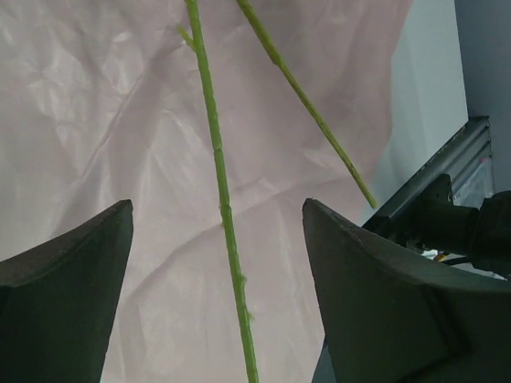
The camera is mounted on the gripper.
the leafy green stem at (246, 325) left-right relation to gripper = right
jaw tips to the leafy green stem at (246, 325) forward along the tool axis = 0.7 cm
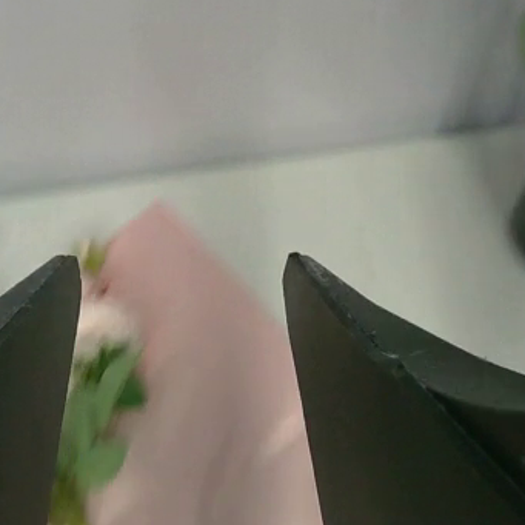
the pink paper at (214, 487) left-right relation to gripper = right
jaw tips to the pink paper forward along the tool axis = 3.5 cm
